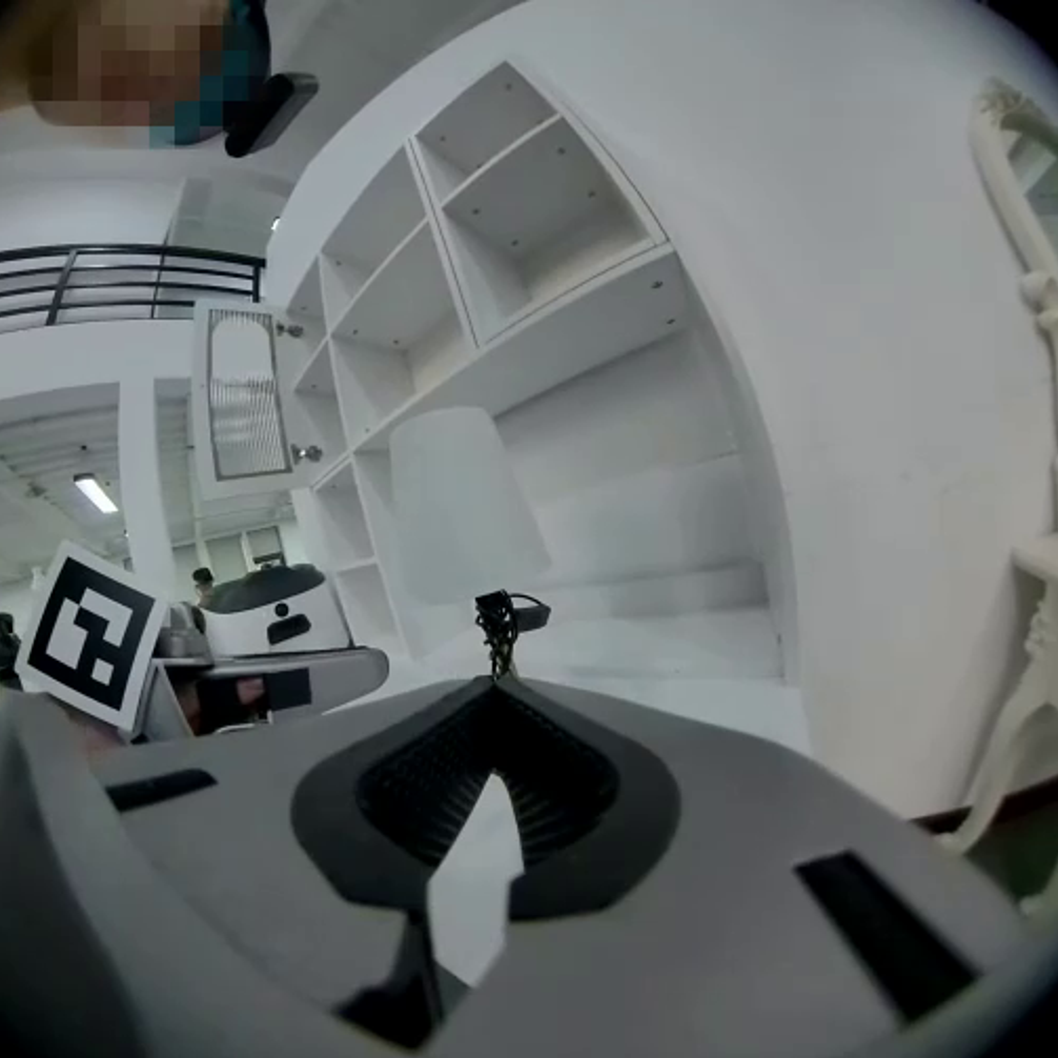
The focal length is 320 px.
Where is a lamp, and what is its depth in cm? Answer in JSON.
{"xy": [463, 505], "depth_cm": 27.8}
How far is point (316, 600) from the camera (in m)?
1.18
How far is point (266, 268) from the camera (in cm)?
183.9
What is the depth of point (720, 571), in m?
0.50
